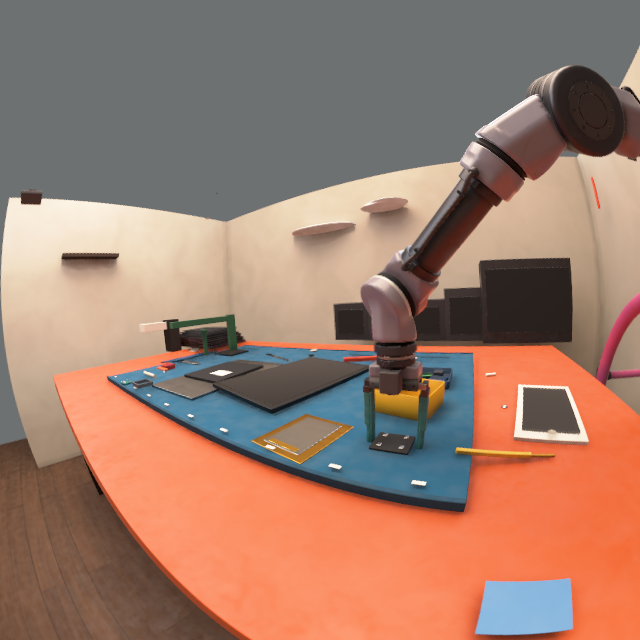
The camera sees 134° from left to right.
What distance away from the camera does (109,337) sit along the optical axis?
5.547 ft

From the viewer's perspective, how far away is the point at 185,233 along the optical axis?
7.586 ft

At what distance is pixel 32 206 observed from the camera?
3.404 feet

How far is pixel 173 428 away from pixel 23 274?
73.09 inches

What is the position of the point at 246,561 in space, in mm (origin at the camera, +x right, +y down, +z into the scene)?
(-82, 268, 211)

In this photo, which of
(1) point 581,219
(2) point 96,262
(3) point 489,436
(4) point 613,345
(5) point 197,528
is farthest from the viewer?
(2) point 96,262

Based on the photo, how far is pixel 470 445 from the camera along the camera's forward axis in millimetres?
383

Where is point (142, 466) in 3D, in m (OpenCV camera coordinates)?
(-0.329, 0.271, 0.379)

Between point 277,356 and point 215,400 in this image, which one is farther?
point 277,356

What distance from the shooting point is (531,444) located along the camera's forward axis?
13.94 inches

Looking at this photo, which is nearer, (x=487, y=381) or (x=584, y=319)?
(x=487, y=381)

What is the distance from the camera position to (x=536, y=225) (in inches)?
51.92

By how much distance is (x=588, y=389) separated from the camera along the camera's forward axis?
0.477 meters

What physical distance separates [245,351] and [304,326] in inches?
37.41

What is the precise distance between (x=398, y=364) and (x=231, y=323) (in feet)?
4.042

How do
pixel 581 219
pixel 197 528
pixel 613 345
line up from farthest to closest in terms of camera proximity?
pixel 581 219, pixel 613 345, pixel 197 528

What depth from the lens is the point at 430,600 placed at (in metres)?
0.141

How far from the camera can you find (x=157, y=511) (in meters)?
0.272

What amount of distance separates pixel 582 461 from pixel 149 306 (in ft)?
8.548

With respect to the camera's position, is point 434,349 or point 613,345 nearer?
point 613,345

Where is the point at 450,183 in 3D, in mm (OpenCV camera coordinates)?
(911, -952, 1589)

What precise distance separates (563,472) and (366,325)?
1.464 metres

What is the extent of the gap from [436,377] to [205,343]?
3.473 feet
